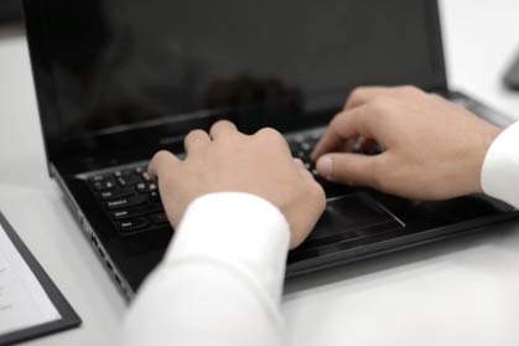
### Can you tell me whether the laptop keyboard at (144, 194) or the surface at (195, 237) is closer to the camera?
The surface at (195, 237)

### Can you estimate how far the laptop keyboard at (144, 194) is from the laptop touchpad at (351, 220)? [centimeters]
21 centimetres

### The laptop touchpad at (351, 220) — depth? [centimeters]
128 centimetres

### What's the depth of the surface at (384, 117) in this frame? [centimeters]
134 centimetres

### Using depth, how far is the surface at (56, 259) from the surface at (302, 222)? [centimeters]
24 centimetres

